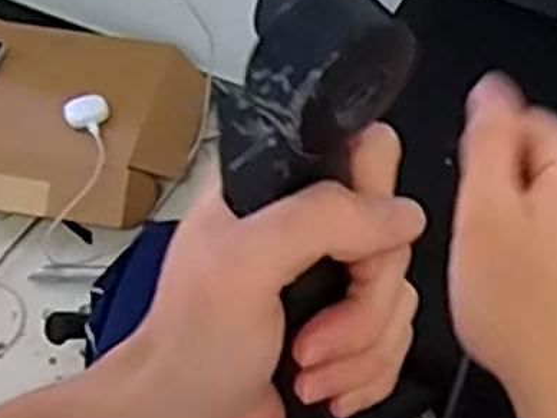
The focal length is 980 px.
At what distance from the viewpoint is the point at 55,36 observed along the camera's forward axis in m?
1.47

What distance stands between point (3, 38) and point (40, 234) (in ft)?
1.16

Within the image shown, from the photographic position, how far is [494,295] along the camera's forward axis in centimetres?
34.1

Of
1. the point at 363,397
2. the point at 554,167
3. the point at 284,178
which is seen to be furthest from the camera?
the point at 554,167

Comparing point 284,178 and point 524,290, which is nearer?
point 284,178

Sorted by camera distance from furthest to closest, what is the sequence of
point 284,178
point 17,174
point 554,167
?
point 17,174 > point 554,167 > point 284,178

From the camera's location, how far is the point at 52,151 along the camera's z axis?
1.33 meters

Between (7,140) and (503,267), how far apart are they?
42.83 inches

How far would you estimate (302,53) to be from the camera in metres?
0.24

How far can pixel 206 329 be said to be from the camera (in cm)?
27.0

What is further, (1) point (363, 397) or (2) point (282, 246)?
(1) point (363, 397)

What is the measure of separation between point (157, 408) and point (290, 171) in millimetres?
86

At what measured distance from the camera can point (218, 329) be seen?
26.9cm

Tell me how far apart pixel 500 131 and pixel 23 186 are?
1034 millimetres

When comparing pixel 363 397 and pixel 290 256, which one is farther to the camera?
pixel 363 397

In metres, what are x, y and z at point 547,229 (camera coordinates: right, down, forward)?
(0.092, 0.007, 0.340)

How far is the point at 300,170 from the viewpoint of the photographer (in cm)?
26.6

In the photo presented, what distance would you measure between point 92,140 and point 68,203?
109 mm

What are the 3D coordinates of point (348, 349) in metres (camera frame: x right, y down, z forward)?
(0.021, 0.043, 0.297)

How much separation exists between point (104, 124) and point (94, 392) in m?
1.06

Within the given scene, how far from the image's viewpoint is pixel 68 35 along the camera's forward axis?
1.46m

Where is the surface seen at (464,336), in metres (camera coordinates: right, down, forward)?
(0.067, 0.046, 0.352)

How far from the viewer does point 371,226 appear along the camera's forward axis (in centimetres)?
26.9
